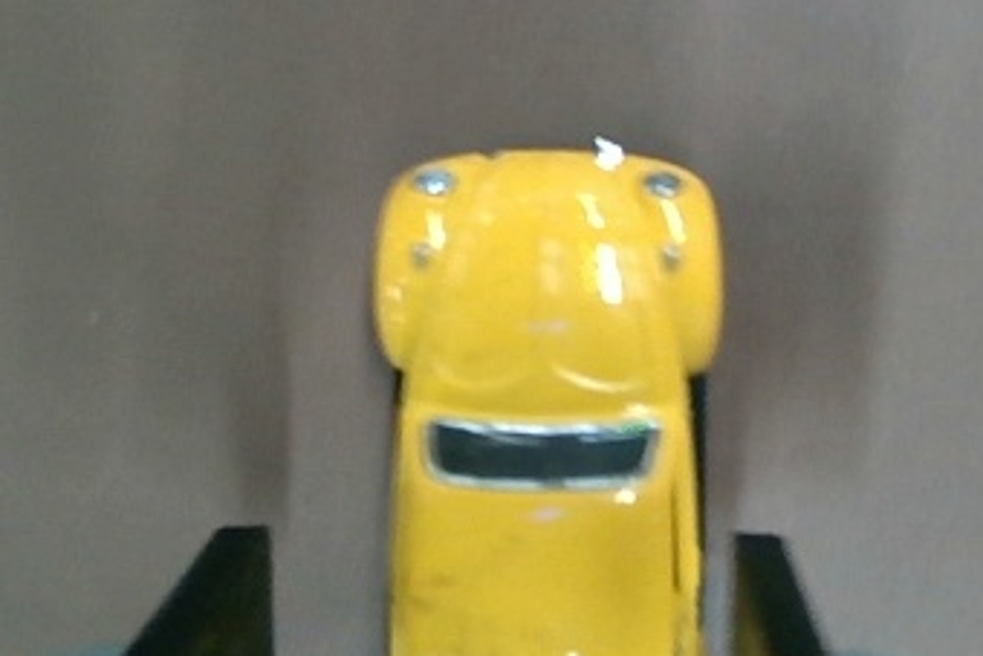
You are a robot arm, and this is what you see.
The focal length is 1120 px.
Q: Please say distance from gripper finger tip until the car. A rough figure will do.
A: 4 centimeters.
